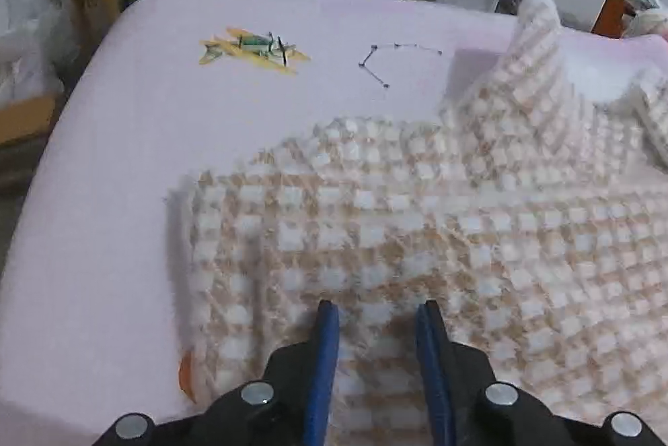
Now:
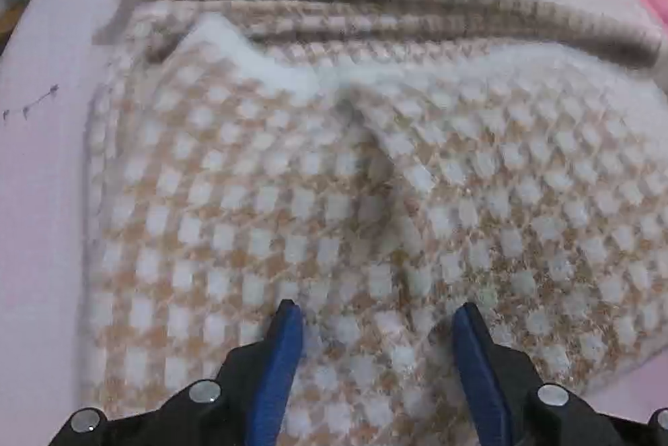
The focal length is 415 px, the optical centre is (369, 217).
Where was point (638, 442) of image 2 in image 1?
on the gripper
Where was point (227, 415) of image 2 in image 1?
on the gripper
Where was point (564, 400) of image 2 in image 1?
on the gripper
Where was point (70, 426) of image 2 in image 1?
on the gripper
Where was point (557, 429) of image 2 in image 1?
on the gripper
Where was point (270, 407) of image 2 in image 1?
on the gripper
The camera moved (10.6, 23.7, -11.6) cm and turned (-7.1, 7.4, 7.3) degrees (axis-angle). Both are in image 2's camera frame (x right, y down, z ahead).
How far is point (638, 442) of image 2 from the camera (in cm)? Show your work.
In image 1: it moves with the camera, so can't triangulate
Depth by eye ≈ 6.2 cm
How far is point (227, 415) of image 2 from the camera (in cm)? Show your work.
In image 1: it moves with the camera, so can't triangulate
Depth by eye ≈ 7.3 cm
